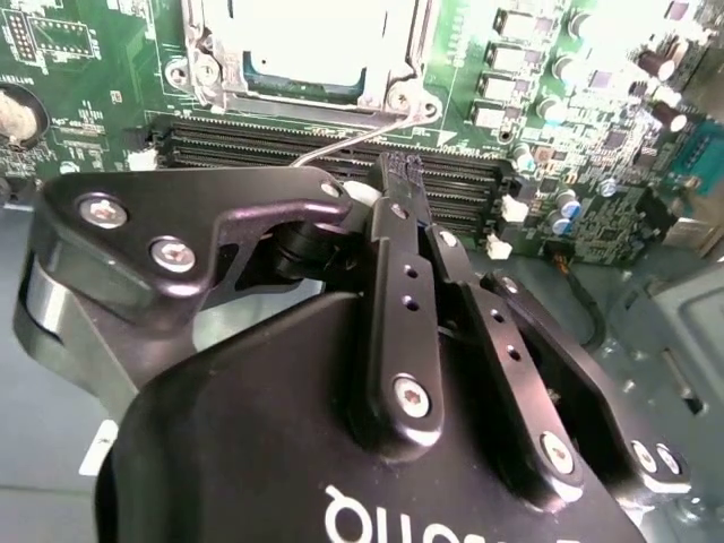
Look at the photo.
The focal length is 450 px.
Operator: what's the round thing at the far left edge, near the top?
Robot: it looks like a coin cell battery set in the board.
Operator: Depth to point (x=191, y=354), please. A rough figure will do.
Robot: ~3 inches
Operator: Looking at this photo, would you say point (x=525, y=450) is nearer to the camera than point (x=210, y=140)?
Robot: yes
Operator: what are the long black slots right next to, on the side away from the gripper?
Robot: the cpu socket
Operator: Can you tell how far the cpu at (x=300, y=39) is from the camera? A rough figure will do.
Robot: ~6 inches
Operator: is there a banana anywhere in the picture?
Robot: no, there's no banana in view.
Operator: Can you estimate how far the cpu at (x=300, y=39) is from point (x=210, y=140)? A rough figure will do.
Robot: ~2 inches
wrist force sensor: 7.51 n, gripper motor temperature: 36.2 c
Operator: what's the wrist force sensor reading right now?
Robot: 7.51 n
